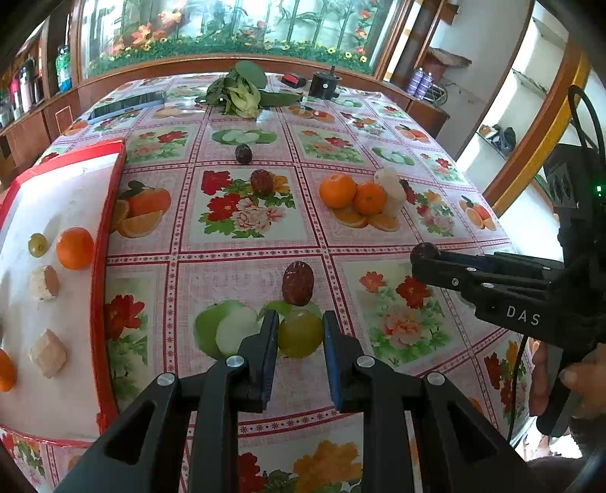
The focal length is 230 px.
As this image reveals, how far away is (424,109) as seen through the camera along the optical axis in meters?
1.143

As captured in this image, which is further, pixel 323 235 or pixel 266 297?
pixel 323 235

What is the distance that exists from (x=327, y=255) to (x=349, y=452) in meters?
0.152

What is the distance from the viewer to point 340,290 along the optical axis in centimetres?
17.7

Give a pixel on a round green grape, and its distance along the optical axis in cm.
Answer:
(300,333), 11.1 cm

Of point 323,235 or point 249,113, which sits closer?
point 323,235

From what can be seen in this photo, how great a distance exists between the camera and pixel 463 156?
1052 millimetres

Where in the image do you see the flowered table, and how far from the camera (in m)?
(242, 262), 0.171 m

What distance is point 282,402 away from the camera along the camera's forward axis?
0.121m

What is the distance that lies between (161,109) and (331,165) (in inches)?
12.74

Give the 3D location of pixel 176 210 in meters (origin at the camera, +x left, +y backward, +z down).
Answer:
(0.110, -0.184, -0.041)

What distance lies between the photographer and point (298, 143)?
0.944 ft

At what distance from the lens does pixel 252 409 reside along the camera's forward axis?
6.5 cm

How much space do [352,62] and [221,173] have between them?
137.9 cm

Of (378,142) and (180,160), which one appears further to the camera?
(378,142)

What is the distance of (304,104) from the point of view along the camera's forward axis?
1.312 feet

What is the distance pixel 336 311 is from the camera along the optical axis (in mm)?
166

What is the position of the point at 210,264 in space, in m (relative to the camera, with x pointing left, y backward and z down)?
(0.066, -0.164, 0.006)

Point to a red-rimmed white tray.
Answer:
[57, 212]

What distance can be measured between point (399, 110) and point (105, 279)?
707mm
